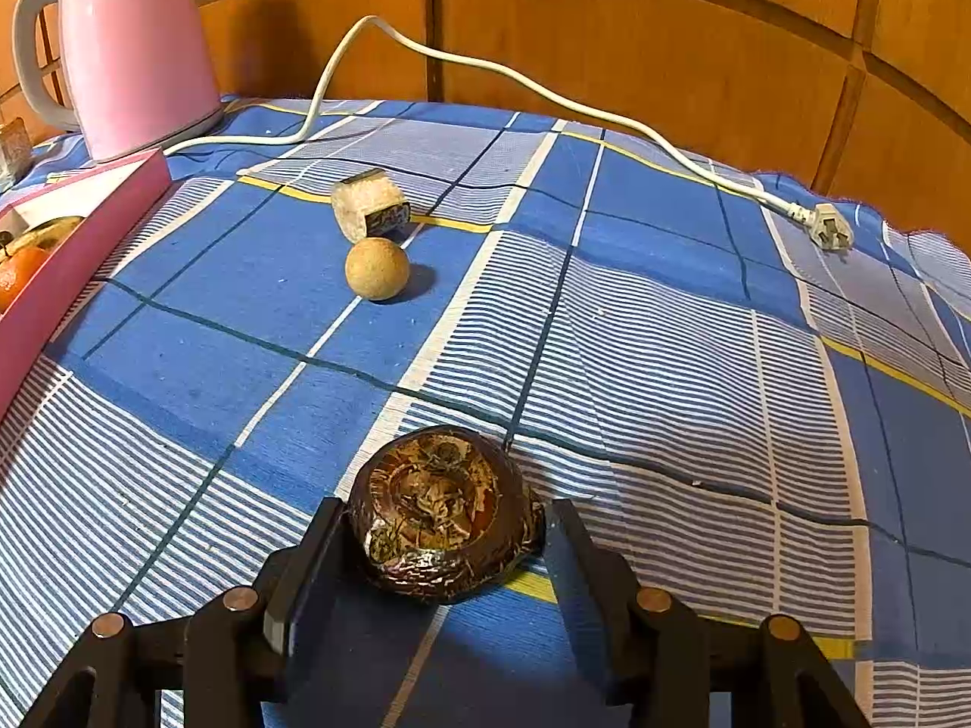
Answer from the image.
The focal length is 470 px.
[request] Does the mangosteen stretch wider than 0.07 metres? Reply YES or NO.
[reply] NO
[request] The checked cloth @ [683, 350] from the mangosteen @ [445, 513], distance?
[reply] Looks like 0.123 metres.
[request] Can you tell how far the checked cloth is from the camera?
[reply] Close to 0.167 metres.
